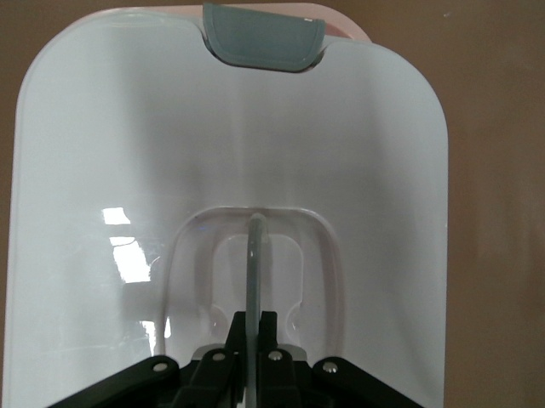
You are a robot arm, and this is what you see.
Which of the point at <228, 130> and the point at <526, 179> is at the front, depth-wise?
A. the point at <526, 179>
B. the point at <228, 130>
B
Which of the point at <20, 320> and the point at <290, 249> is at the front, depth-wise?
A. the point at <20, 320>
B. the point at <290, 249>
A
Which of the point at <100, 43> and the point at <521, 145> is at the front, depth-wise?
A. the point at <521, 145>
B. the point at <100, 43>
B
